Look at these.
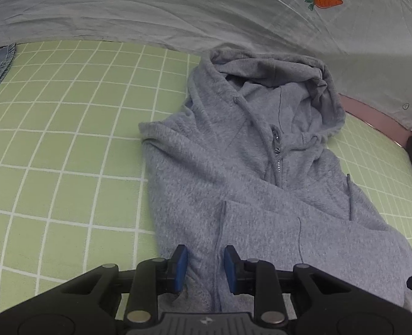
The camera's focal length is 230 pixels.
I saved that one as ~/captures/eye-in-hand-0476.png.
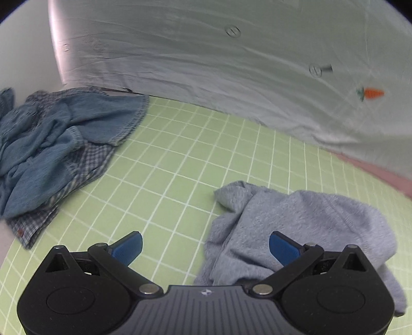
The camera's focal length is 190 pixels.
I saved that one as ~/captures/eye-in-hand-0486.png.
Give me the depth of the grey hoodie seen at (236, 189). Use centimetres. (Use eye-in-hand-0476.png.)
18.0 centimetres

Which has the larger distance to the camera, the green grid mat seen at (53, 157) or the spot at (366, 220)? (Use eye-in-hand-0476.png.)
the spot at (366, 220)

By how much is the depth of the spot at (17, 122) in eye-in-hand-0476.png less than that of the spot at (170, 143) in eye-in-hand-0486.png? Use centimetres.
17.0 centimetres

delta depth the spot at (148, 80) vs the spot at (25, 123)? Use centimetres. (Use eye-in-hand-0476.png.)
9.3 centimetres

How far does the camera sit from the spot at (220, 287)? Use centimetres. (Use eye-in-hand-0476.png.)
13.0 centimetres

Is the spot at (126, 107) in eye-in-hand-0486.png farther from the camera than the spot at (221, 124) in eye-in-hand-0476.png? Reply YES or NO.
YES

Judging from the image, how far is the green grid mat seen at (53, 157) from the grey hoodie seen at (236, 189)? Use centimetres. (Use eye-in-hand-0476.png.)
16.9 centimetres

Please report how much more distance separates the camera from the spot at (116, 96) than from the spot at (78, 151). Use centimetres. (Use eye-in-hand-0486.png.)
14.0 centimetres

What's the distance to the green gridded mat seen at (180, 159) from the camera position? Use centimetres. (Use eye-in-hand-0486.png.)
33.4 centimetres

